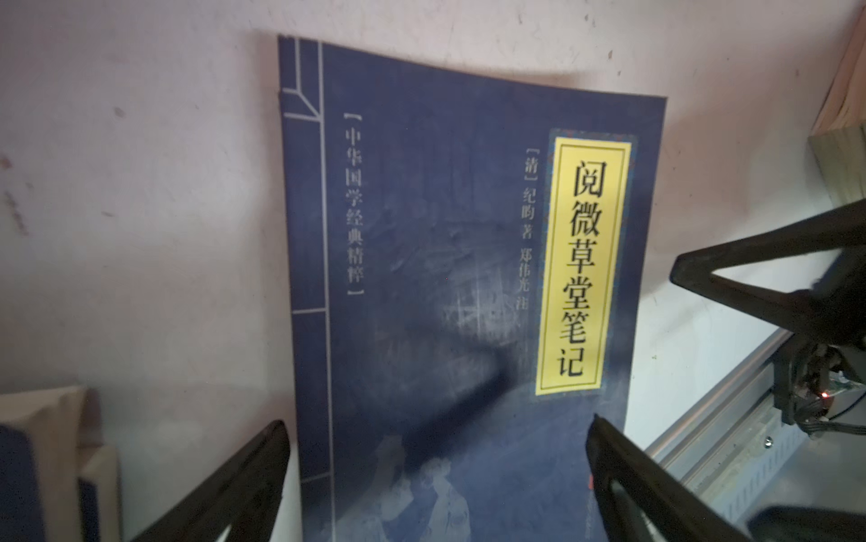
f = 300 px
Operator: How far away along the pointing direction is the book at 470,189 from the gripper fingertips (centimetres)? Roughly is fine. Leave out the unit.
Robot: 4
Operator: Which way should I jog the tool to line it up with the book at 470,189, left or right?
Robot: right
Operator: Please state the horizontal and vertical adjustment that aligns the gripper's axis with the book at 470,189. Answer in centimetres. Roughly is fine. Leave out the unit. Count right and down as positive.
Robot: (1, -6)
